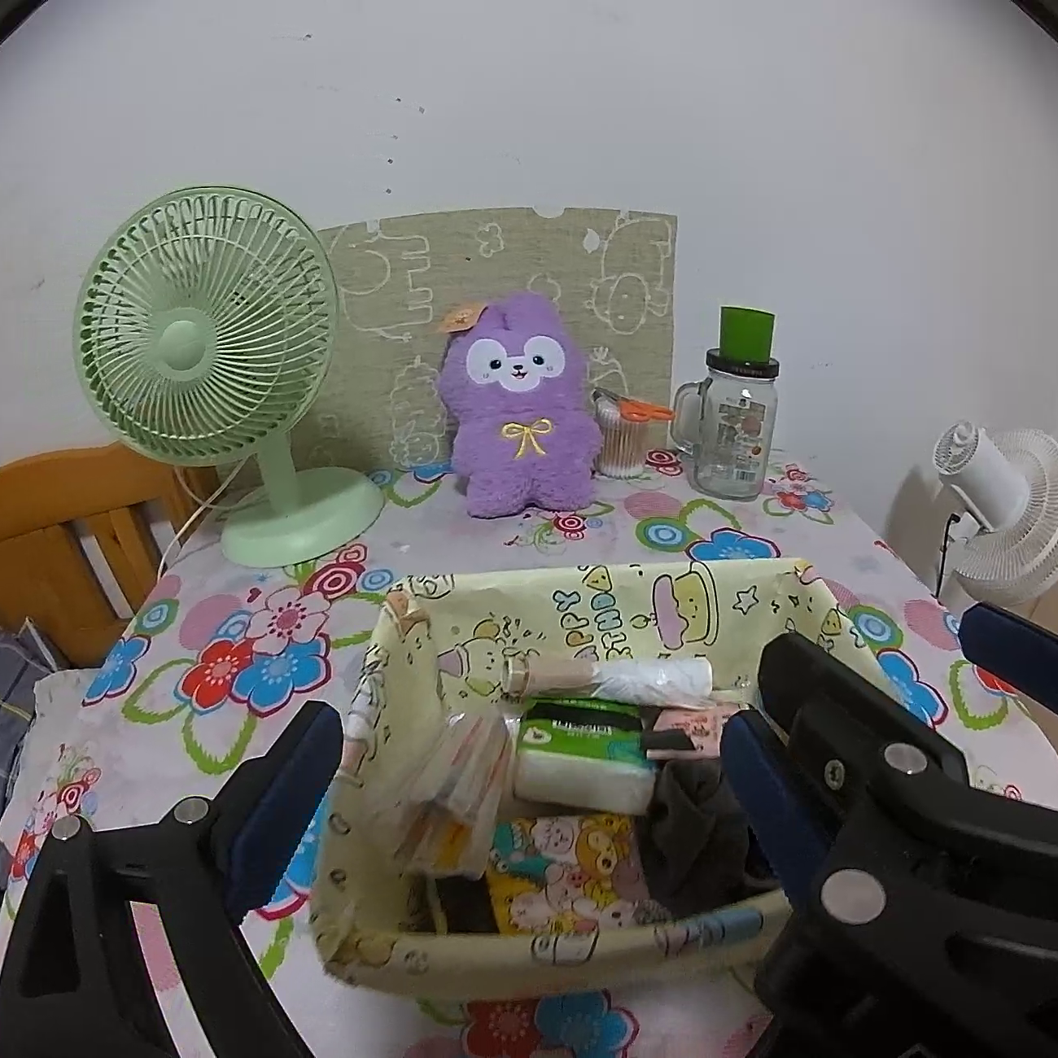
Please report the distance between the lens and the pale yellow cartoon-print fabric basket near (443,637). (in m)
Roughly 0.224 metres from the viewpoint.
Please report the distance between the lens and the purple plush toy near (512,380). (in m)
Roughly 0.423 metres from the viewpoint.
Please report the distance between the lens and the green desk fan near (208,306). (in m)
Roughly 0.243 metres from the viewpoint.
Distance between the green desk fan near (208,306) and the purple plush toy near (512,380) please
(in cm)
Straight line: 26.4 centimetres.
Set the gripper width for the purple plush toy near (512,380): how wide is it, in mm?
Roughly 121 millimetres.
